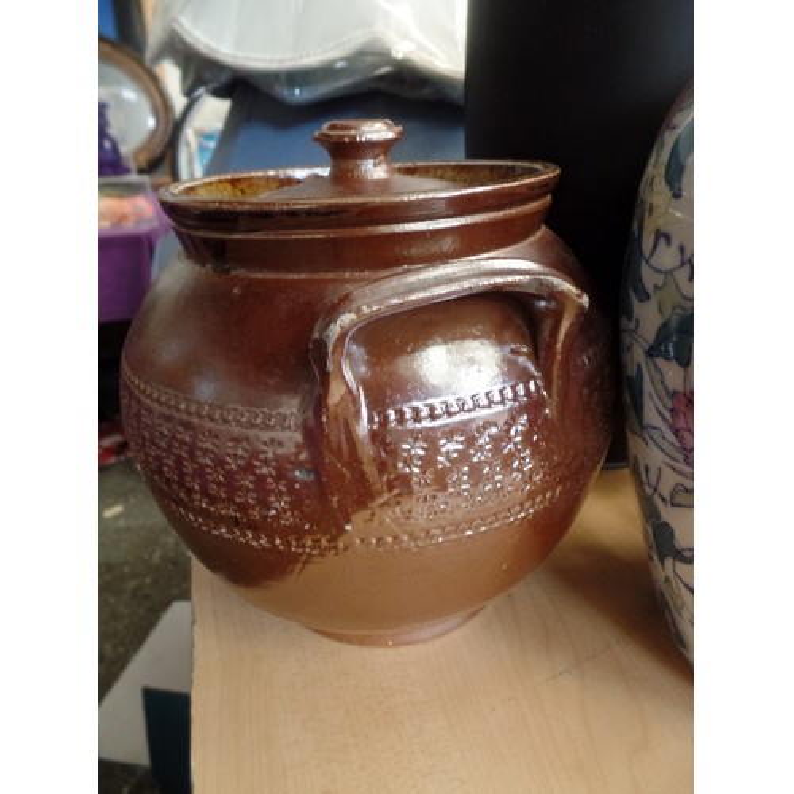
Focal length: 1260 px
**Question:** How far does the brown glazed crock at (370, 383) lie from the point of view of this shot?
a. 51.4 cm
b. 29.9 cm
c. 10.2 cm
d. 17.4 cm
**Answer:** a

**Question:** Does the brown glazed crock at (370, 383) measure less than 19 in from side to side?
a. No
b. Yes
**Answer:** b

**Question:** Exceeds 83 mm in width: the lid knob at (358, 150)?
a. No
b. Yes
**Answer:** a

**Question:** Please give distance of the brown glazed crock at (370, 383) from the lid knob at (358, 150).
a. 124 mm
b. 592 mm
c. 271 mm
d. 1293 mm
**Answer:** a

